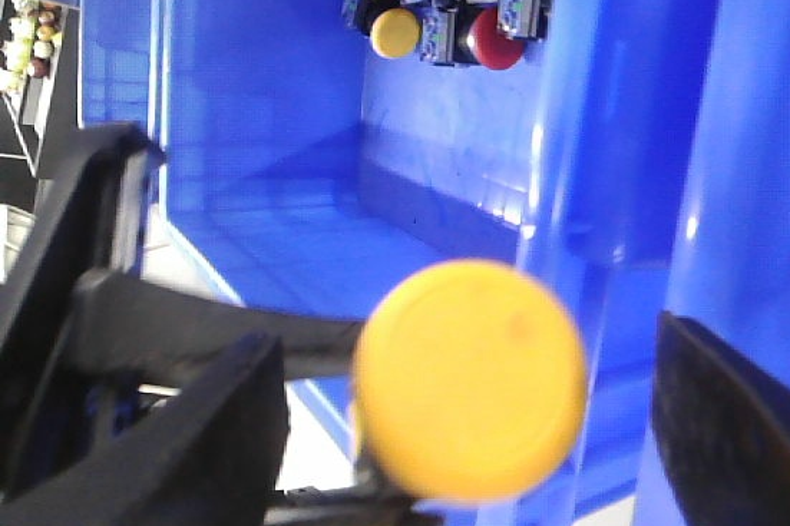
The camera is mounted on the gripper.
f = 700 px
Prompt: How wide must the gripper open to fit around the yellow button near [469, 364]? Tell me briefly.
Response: Around 34 mm, I'd say.

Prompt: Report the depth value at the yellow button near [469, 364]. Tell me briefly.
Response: Maybe 102 mm.

